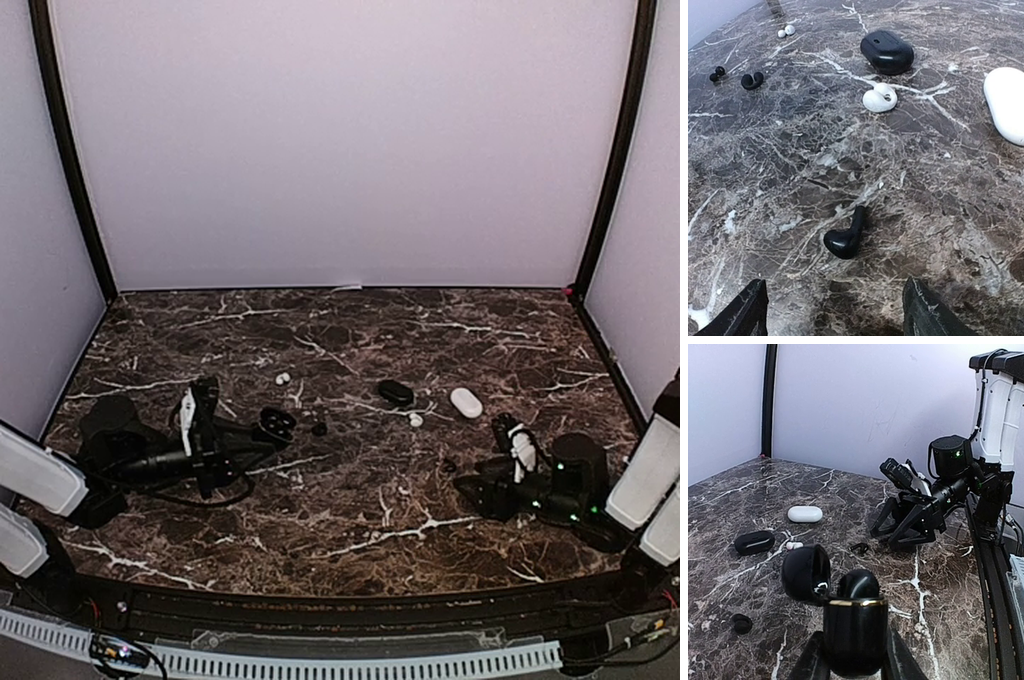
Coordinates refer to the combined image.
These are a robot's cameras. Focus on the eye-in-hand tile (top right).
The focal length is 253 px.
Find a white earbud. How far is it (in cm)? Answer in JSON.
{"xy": [880, 97], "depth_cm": 17.4}
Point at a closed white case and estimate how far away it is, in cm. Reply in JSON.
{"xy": [1015, 105], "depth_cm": 12.1}
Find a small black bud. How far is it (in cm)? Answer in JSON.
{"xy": [717, 73], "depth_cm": 33.0}
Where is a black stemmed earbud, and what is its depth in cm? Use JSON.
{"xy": [846, 238], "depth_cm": 11.6}
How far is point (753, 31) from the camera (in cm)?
44.7
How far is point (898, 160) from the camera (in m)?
0.151
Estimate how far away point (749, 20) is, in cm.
54.3
